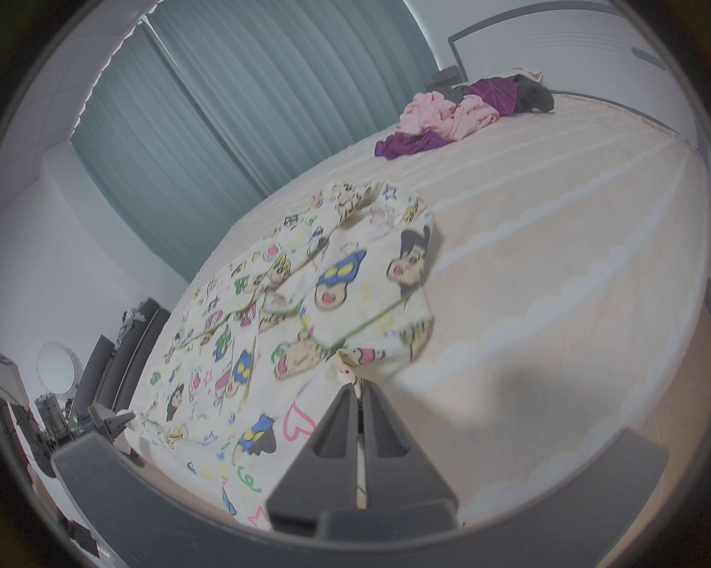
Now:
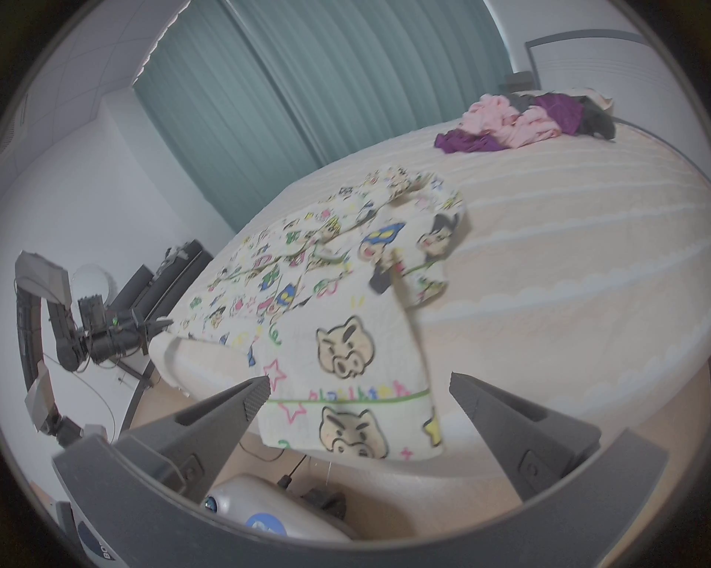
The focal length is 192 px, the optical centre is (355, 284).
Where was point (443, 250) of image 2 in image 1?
[420, 275]
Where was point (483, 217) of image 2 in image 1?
[453, 222]
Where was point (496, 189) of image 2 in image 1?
[455, 186]
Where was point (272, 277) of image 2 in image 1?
[225, 342]
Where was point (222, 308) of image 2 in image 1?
[181, 387]
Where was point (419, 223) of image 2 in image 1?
[383, 247]
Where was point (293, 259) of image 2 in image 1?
[244, 315]
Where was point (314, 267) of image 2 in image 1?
[268, 327]
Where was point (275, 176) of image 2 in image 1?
[220, 216]
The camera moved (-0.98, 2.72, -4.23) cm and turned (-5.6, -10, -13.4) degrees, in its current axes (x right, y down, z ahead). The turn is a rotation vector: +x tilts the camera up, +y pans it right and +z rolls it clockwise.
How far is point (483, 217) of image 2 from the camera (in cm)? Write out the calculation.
Match in image 1: (453, 222)
Lens distortion: too large to triangulate
Depth by eye ≈ 18.6 cm
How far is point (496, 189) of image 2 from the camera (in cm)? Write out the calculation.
Match in image 1: (455, 186)
Lens distortion: too large to triangulate
Depth by eye ≈ 21.3 cm
